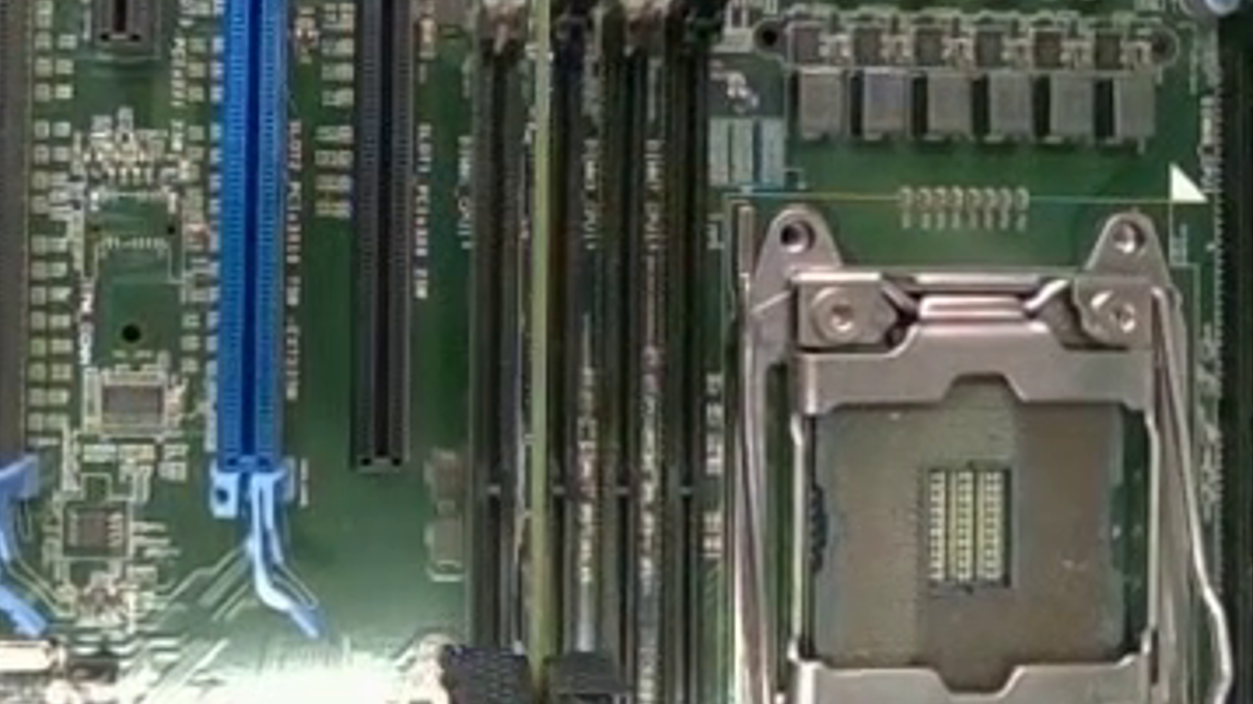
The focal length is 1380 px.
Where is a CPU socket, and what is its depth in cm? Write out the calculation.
Location: (978, 604)
Edge pixels: (729, 523), (1202, 523)
Apparent size = 1202 - 729 = 473 px
Actual size ≈ 7.7 cm
Distance from the camera = focal length × actual size / apparent size = 1380 × 7.7 / 473 = 22.5 cm
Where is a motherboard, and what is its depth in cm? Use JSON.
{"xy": [323, 173], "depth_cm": 22.0}
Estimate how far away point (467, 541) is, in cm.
21.9
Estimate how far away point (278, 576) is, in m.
0.216
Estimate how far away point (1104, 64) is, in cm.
22.6
